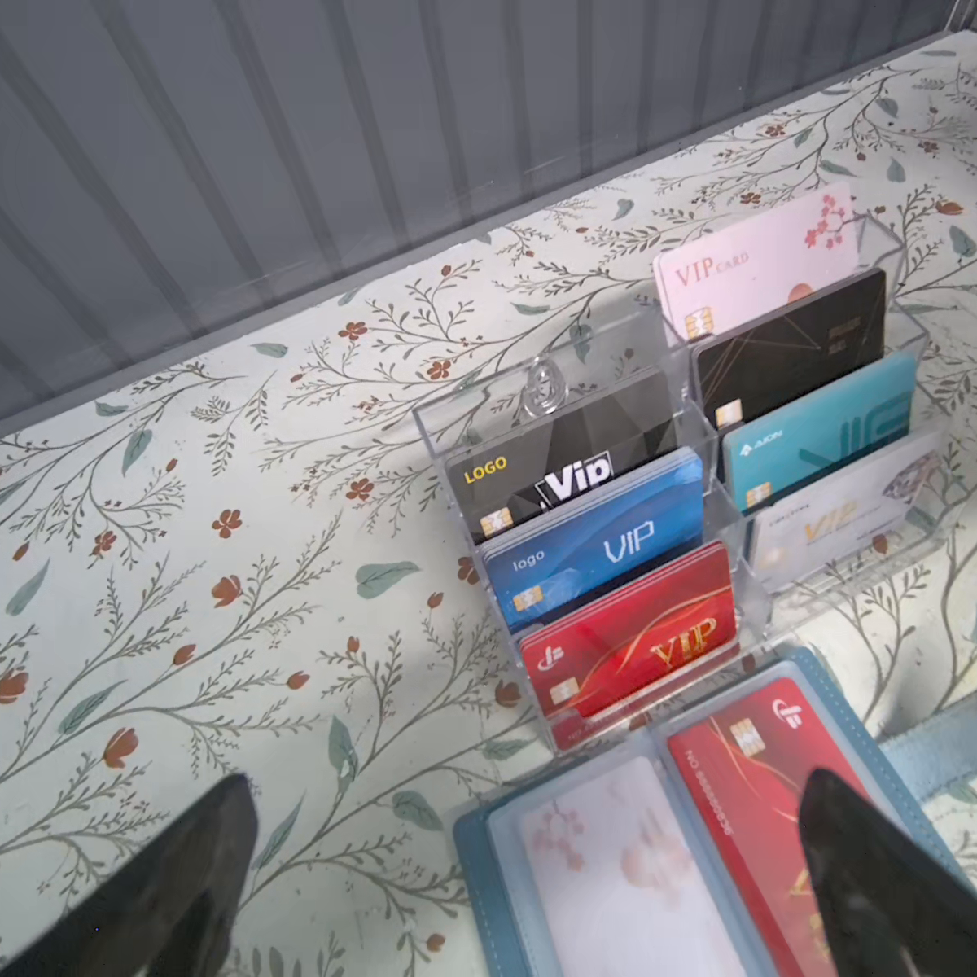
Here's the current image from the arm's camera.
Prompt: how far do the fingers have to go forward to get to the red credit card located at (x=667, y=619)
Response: ~10.9 centimetres

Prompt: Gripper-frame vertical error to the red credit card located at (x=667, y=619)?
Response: down by 5.1 centimetres

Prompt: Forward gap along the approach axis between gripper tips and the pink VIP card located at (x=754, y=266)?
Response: ~16.7 centimetres

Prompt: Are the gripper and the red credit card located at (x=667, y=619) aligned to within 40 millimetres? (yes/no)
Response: no

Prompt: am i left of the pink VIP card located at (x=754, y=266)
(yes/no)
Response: yes

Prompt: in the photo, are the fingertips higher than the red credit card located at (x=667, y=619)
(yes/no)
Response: no

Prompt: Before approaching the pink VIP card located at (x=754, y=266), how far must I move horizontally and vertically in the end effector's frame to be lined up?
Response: right by 9.3 centimetres and up by 6.4 centimetres

